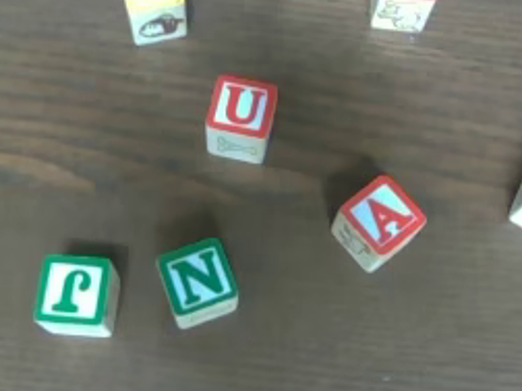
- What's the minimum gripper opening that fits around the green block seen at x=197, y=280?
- 0.030 m.
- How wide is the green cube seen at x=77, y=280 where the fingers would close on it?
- 0.034 m.
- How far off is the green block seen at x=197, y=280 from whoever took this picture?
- 0.293 m.
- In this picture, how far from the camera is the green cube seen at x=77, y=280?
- 0.293 m.
